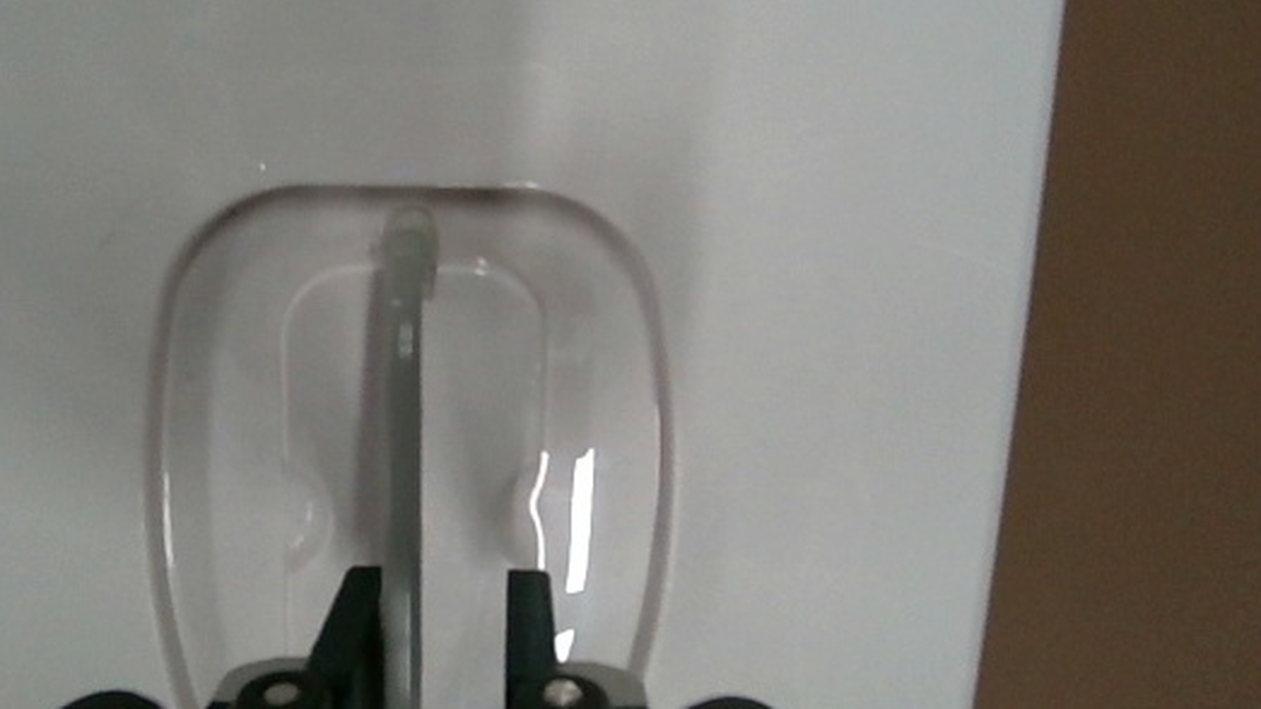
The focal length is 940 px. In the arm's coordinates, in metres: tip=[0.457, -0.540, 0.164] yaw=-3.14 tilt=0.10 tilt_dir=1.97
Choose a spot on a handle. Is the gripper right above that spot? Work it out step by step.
Handle: at (408, 440)
Where the gripper would land: (447, 614)
Error right in the image ~ -0.005 m
Error up in the image ~ 0.037 m
Image right, in the arm's axes = (cos(yaw), sin(yaw)) = (cos(-3.14), sin(-3.14)) = (-1.000, -0.002)
Image up, in the arm's axes = (-sin(yaw), cos(yaw)) = (0.002, -1.000)
Move = error right * image right + error up * image up = -0.005 * (-1.000, -0.002) + 0.037 * (0.002, -1.000) = (0.005, -0.037) m
New position = tip + move = (0.457, -0.540) + (0.005, -0.037) = (0.462, -0.577) m
Length of the move = sqrt(0.005**2 + (-0.037)**2) = 0.037 m
Lined up (within 0.02 m)? 0.037 >= 0.02, so no
